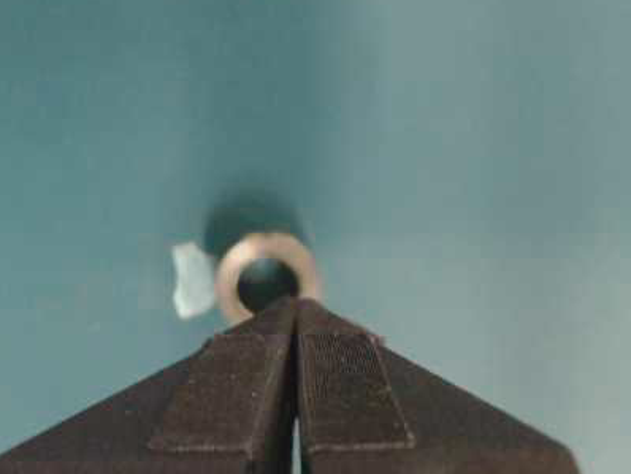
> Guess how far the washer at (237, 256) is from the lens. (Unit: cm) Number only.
23.4
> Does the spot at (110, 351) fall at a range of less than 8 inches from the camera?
No
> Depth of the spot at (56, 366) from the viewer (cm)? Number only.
25.0
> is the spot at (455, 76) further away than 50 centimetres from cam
No
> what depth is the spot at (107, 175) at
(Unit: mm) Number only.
246
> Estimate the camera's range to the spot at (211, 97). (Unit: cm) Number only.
24.4
